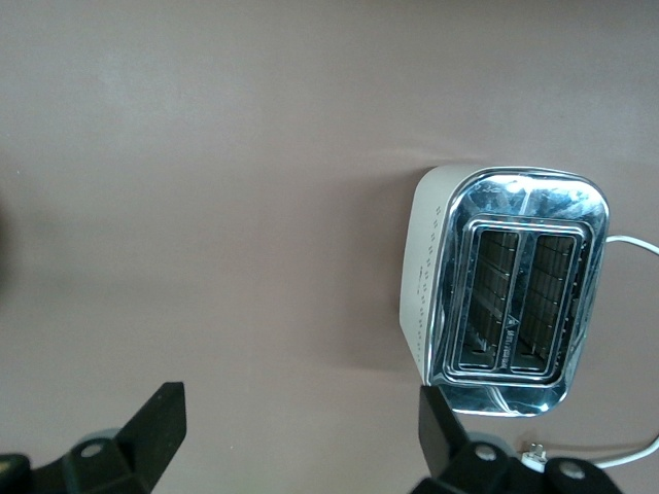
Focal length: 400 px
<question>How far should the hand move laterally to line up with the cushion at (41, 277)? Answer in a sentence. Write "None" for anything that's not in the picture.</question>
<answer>None</answer>
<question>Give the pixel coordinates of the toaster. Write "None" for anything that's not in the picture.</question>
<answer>(509, 278)</answer>
